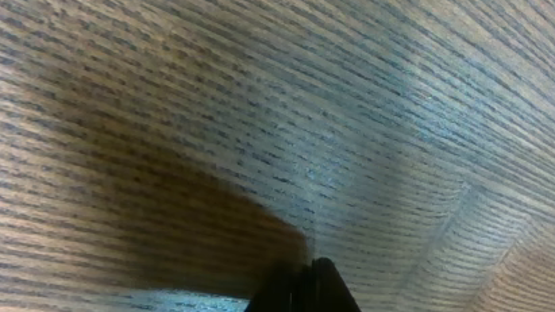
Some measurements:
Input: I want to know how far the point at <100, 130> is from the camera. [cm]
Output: Around 7.0 cm.
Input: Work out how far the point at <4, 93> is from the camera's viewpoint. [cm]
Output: Estimated at 6.2 cm.
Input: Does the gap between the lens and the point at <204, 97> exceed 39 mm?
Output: Yes
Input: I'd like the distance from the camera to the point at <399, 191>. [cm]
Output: The point at <399, 191> sits about 10.4 cm away.
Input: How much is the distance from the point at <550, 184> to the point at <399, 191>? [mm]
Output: approx 63 mm
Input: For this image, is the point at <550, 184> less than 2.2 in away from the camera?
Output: No
